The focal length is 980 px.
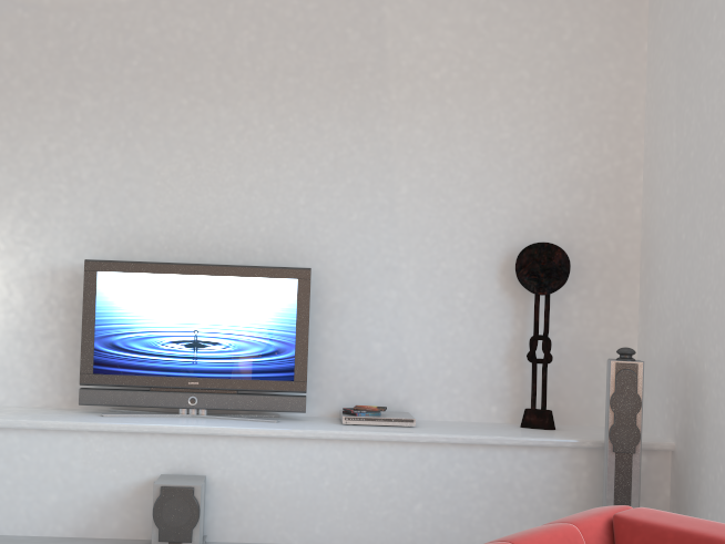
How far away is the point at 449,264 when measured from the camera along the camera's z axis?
621cm

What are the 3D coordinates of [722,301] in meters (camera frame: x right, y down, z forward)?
(1.83, 0.15, 5.09)

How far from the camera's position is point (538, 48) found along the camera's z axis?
628cm

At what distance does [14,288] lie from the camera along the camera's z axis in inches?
236

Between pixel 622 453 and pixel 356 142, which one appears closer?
pixel 622 453

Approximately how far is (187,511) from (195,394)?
2.91 ft

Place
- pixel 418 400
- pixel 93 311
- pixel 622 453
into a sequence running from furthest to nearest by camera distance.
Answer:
pixel 418 400 → pixel 93 311 → pixel 622 453

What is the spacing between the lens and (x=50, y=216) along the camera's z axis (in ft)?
19.8

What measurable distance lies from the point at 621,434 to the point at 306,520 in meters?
1.78

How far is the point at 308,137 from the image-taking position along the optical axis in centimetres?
616

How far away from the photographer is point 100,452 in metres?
5.43

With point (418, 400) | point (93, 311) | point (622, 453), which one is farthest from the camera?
point (418, 400)

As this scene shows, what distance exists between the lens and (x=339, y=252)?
20.2 feet

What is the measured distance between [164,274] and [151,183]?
634 mm

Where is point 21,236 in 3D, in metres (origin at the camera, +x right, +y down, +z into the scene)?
(-2.12, -0.22, 6.02)

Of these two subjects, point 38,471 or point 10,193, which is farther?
point 10,193

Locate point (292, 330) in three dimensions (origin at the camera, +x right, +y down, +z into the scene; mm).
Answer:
(-423, 353, 5880)

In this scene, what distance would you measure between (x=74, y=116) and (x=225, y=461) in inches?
92.5

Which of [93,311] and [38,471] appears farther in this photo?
[93,311]

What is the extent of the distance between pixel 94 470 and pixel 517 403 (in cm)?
261

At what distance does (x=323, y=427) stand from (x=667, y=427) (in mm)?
1982

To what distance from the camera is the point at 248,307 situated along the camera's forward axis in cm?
587

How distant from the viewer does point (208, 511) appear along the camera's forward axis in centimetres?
546
